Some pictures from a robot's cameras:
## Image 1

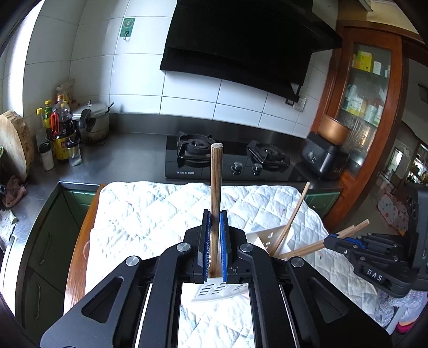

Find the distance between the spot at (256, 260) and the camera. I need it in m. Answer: 0.066 m
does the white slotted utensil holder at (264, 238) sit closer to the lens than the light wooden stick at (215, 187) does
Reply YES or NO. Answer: NO
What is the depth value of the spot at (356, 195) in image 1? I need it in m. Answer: 0.808 m
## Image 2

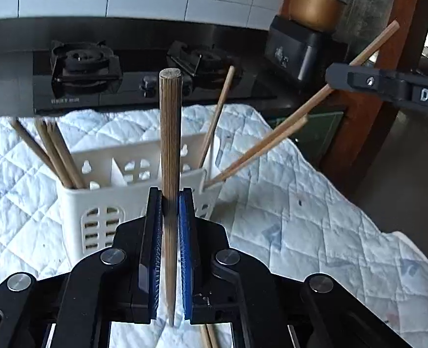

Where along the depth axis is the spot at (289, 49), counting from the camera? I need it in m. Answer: 1.029 m
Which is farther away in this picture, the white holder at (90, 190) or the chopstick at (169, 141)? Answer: the white holder
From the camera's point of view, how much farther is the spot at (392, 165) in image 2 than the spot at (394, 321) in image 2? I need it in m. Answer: 1.991 m
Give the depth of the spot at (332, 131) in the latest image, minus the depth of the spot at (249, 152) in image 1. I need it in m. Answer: 0.213 m
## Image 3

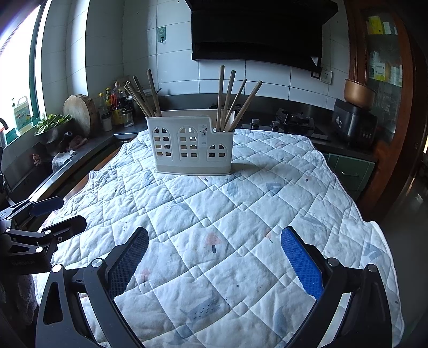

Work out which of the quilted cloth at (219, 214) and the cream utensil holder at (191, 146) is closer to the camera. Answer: the quilted cloth
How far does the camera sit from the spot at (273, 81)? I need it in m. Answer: 0.954 m
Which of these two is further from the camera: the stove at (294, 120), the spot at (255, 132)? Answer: the stove at (294, 120)
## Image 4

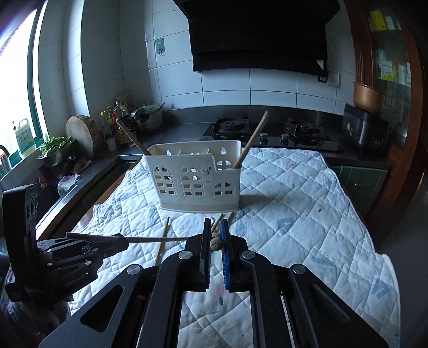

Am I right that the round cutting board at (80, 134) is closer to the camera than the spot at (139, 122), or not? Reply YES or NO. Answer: YES
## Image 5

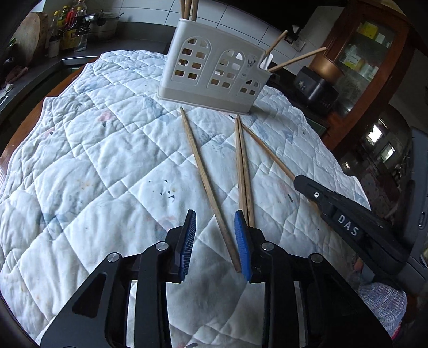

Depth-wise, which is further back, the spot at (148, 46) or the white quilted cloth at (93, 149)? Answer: the spot at (148, 46)
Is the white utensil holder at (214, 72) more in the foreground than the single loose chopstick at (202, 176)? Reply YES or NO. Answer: NO
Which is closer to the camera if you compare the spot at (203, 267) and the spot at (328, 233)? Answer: the spot at (203, 267)
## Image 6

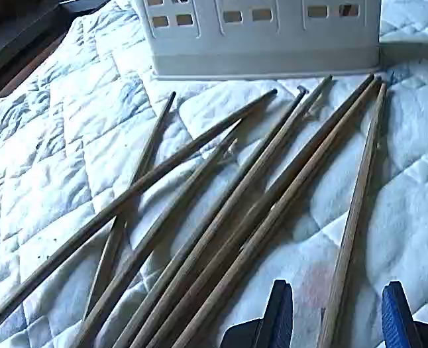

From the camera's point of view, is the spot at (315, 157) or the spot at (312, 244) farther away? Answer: the spot at (315, 157)
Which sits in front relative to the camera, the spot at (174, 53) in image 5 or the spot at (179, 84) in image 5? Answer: the spot at (174, 53) in image 5
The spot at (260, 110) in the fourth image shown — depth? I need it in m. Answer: 1.015 m
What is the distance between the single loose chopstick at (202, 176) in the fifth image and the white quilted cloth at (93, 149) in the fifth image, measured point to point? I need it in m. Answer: 0.131 m
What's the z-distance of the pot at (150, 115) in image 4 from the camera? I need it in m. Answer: 0.968 m
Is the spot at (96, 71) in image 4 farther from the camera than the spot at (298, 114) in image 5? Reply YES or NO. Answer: YES
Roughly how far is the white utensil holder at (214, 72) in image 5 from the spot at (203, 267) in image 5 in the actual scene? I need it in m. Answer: 0.268 m
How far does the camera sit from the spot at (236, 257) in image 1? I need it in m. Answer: 0.073 m
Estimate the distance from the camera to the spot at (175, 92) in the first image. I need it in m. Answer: 0.849 m
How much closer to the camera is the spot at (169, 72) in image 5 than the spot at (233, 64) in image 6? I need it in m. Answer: 0.093 m
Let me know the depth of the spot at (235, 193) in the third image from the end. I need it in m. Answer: 0.343 m
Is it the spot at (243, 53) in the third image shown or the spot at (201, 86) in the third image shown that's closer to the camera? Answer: the spot at (243, 53) in the third image shown
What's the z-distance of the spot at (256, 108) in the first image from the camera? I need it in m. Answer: 1.017 m
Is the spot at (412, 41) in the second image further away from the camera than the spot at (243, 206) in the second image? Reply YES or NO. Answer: YES
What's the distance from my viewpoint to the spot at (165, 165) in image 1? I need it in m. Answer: 0.659 m
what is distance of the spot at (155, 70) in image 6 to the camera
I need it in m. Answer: 0.348 m
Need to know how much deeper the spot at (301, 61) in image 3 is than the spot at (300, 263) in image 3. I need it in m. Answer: 0.689 m
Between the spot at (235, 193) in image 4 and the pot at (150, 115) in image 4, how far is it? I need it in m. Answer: 0.906 m
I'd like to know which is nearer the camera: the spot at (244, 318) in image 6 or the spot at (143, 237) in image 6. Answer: the spot at (244, 318) in image 6
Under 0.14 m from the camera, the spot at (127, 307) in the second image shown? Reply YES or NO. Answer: YES
